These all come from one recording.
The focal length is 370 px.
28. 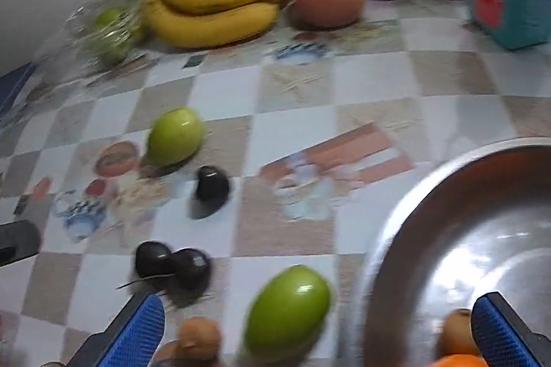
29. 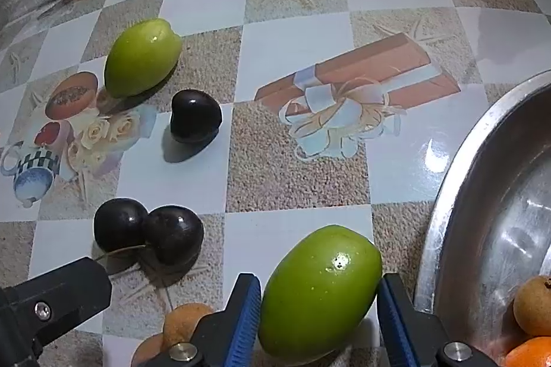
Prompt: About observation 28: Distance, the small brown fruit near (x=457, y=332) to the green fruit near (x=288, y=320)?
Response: The vector from the small brown fruit near (x=457, y=332) to the green fruit near (x=288, y=320) has a length of 8.3 centimetres.

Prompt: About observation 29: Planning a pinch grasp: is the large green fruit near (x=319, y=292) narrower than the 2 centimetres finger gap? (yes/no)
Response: No.

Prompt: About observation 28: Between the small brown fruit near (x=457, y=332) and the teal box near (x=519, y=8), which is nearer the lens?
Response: Comparing the teal box near (x=519, y=8) with the small brown fruit near (x=457, y=332), the nearer to the camera is the small brown fruit.

